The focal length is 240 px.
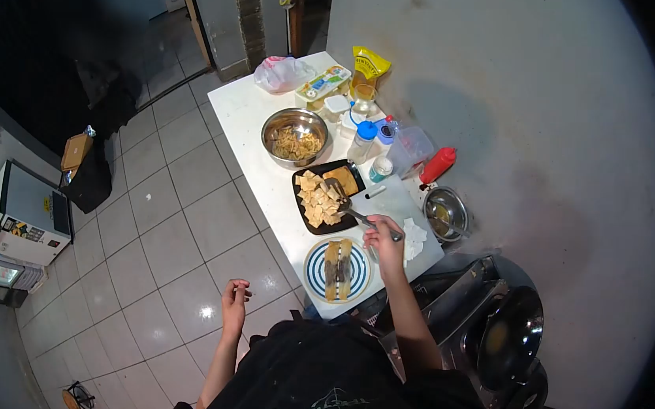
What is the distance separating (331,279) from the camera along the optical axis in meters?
0.689

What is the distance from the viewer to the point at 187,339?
1.125 metres

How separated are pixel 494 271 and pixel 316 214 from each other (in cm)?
67.4

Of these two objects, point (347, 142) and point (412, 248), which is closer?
point (412, 248)

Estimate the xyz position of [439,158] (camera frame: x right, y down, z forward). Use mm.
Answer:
(357, -143, 704)

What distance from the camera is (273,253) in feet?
4.663

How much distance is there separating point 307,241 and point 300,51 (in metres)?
1.657

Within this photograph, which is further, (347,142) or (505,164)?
(347,142)

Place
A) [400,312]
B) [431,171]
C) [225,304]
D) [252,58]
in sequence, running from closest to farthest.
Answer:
[400,312] → [225,304] → [431,171] → [252,58]

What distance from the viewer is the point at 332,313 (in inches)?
26.55

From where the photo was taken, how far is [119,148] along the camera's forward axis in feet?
4.768

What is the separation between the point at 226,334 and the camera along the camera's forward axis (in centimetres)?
41.9

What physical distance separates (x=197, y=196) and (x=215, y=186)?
0.135m

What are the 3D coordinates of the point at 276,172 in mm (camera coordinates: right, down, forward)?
(-165, -105, 778)

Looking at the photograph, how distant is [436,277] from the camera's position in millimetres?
1065

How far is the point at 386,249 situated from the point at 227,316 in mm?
348

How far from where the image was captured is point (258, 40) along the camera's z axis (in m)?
1.479

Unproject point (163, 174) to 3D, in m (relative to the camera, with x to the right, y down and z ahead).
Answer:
(-1.174, -0.218, 1.460)

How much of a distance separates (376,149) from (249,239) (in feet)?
3.078

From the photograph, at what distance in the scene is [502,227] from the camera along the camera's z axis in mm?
646

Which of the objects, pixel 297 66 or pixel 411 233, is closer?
pixel 411 233

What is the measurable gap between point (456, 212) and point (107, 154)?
2502mm

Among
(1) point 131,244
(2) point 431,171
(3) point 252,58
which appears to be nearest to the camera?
(2) point 431,171
